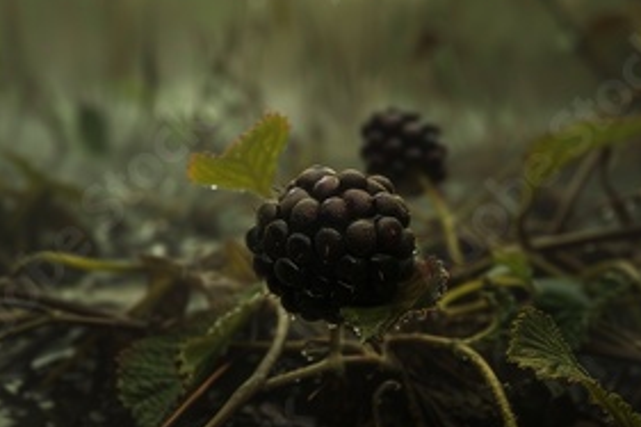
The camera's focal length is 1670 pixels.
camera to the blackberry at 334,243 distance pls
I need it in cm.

23

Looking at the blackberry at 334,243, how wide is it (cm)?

2

